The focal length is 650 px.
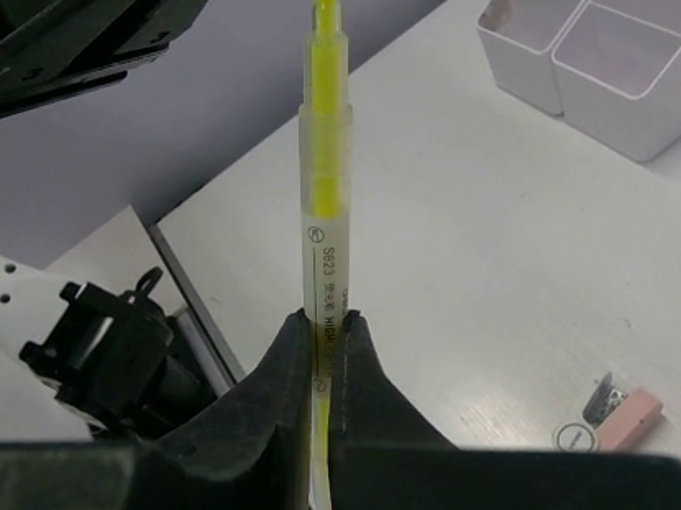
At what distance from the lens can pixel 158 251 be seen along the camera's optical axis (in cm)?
67.1

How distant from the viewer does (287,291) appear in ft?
1.882

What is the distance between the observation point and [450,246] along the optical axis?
1.739 ft

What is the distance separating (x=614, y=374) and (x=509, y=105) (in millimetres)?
286

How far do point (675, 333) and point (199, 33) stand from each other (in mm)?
527

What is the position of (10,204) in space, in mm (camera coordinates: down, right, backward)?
(-53, -341, -667)

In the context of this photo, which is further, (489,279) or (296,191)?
(296,191)

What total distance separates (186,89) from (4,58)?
600 mm

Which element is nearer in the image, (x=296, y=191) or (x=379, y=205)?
(x=379, y=205)

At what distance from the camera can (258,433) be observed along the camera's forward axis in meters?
0.082

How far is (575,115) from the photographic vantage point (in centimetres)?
53.5

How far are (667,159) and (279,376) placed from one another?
48.1cm

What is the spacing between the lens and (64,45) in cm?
12.4

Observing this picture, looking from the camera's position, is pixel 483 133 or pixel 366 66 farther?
pixel 366 66

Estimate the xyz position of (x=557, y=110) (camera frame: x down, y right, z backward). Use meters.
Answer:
(-0.126, 0.188, -0.555)

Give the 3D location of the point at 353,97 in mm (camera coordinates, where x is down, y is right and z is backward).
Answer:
(-172, 14, -703)

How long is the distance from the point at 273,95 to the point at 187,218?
0.178m

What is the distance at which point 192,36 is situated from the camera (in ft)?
2.190

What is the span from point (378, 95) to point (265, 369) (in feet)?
2.004

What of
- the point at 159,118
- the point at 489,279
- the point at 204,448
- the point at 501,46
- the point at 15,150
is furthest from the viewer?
the point at 159,118

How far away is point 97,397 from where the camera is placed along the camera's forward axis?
418 mm

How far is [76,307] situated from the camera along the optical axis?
1.402 ft

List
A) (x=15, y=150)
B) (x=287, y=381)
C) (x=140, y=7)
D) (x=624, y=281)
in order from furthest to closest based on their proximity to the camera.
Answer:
(x=15, y=150), (x=624, y=281), (x=140, y=7), (x=287, y=381)
